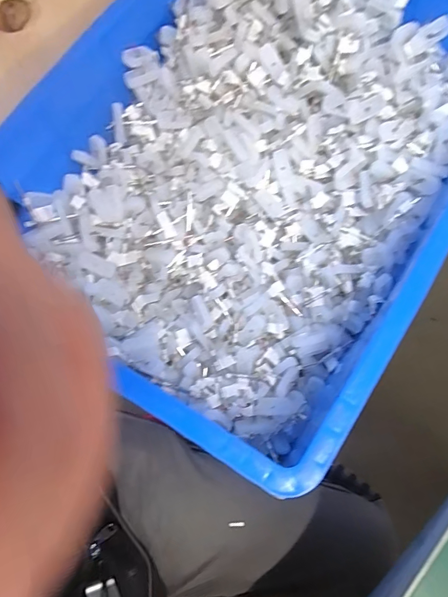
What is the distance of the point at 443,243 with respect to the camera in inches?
12.93

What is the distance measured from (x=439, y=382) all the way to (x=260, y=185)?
664 mm

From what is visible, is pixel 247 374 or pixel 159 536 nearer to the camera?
pixel 159 536

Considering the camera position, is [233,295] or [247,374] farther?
[233,295]

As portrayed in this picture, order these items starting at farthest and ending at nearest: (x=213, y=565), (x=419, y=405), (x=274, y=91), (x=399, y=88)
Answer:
(x=419, y=405) → (x=274, y=91) → (x=399, y=88) → (x=213, y=565)

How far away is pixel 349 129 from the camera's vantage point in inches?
19.56

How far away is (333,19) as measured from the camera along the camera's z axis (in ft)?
1.595

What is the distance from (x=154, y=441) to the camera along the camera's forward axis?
43.5 centimetres

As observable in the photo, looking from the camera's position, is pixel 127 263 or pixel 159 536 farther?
pixel 127 263

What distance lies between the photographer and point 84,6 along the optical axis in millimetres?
493

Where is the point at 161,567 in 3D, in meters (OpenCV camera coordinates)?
(-0.066, 0.288, 0.399)

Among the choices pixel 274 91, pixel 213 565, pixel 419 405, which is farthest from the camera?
pixel 419 405

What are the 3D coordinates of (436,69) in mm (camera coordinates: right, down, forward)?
(242, -251, 477)

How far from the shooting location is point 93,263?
0.486m

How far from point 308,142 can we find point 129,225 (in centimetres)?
24.6

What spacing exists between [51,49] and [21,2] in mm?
57

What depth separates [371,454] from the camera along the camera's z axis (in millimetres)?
841

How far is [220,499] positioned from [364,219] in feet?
1.221

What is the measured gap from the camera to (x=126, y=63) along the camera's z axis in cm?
50.3

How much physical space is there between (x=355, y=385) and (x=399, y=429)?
2.228 feet

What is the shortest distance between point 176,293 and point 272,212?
158 millimetres

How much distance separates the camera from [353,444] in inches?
34.30

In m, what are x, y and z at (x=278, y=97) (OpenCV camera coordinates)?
(0.068, -0.236, 0.517)
